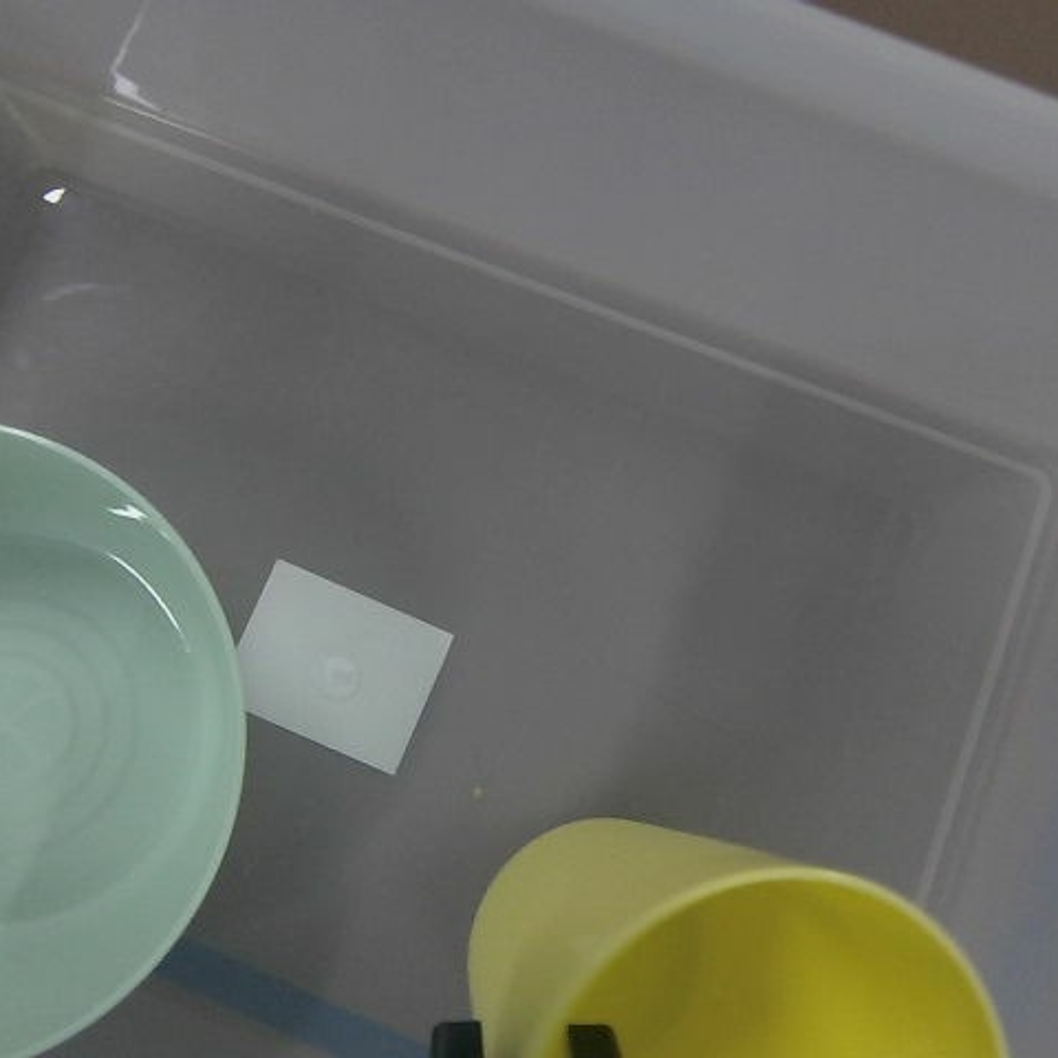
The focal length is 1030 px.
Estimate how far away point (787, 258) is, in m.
0.210
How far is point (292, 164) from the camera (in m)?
0.243
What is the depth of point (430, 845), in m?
0.232
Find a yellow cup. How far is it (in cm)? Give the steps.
Location: (713, 948)
Edge pixels: (472, 938), (951, 938)
Span in the image = 951 - 472 = 479 px
True span: about 8.7 cm
Distance = focal length * true span / span in the image = 1030 * 8.7 / 479 = 18.7 cm
